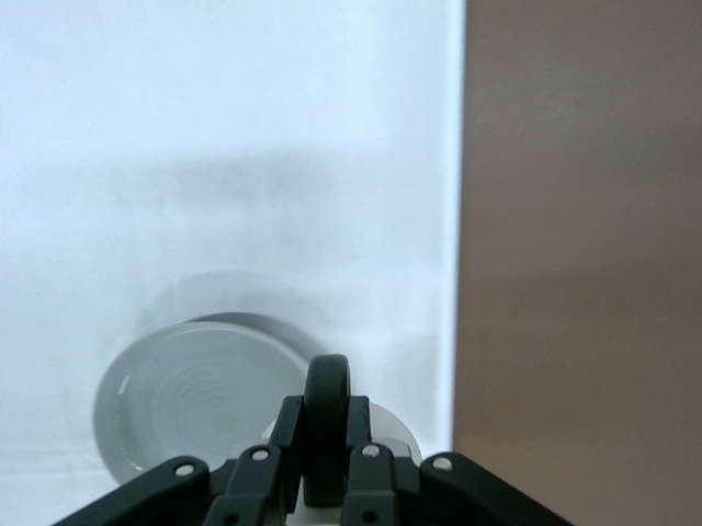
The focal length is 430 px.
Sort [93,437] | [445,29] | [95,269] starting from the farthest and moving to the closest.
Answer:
1. [93,437]
2. [95,269]
3. [445,29]

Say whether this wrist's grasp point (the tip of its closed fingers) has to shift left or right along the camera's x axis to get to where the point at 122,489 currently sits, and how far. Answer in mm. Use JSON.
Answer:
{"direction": "left", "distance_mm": 46}

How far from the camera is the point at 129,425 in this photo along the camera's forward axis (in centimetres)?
32.3

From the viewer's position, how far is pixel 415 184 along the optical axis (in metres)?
0.283

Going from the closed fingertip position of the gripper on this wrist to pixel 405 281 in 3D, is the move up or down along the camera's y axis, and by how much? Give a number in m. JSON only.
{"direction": "up", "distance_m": 0.048}

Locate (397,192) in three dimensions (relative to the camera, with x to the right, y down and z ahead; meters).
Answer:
(0.029, -0.048, 0.284)

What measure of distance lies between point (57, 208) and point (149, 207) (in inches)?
2.59

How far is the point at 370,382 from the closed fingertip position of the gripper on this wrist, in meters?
0.161

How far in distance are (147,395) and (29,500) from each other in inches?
6.30

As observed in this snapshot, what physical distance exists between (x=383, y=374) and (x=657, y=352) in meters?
0.203

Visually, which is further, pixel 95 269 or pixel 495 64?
pixel 95 269

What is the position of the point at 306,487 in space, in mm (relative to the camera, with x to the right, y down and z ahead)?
(-16, 77, 145)

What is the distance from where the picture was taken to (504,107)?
0.270 meters

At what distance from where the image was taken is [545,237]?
0.955 ft

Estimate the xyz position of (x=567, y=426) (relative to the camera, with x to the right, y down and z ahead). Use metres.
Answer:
(0.166, 0.126, 0.328)

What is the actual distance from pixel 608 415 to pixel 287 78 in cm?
33.9

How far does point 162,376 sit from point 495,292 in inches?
9.89

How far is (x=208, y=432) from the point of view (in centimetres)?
32.6

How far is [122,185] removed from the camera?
0.288 metres

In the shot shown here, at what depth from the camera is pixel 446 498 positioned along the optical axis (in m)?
0.101

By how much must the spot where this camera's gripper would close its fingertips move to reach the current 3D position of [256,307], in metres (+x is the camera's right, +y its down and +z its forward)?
(-0.060, -0.029, 0.144)

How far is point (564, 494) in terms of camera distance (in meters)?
0.343

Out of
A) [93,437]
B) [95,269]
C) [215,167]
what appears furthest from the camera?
[93,437]

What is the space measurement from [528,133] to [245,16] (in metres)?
0.192

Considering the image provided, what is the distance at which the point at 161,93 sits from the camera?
27.1 cm

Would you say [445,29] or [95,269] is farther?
[95,269]

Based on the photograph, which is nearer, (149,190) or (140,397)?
(149,190)
